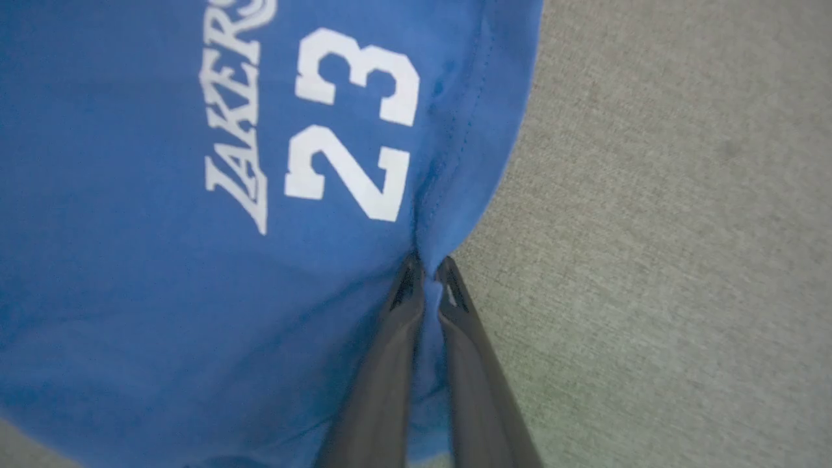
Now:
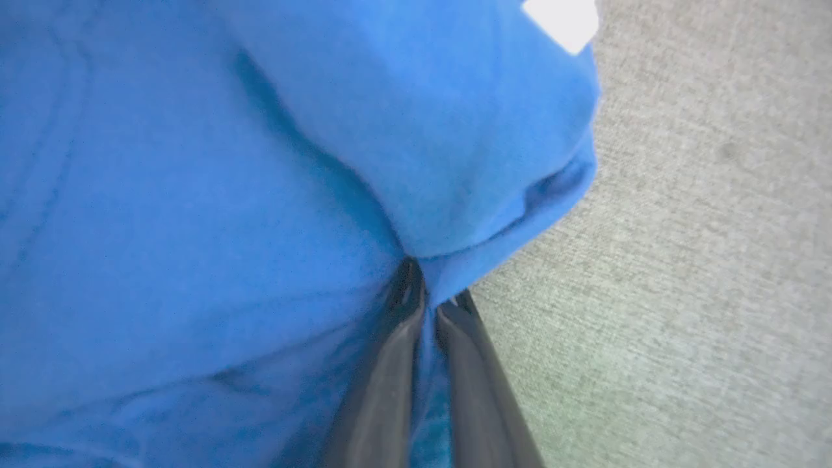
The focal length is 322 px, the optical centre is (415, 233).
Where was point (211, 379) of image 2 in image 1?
out of view
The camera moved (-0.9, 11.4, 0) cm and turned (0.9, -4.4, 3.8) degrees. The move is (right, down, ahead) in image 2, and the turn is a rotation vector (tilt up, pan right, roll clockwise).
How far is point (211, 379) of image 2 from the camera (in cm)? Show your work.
Same point in image 1: out of view, so can't triangulate
Depth: about 8.6 cm
